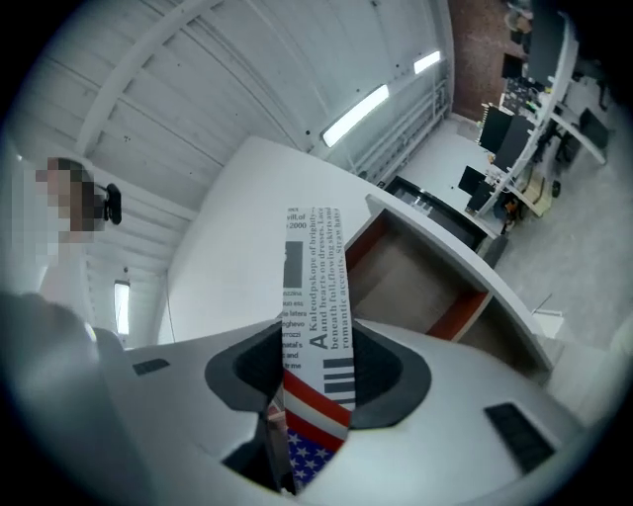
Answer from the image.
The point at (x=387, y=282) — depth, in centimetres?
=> 38.4 centimetres
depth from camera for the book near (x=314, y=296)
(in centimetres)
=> 9.4 centimetres
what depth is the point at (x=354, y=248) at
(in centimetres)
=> 34.4 centimetres
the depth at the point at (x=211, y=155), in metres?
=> 1.160 metres
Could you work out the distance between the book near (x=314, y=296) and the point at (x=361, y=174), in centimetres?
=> 284.8 centimetres
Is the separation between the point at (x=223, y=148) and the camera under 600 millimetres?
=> no
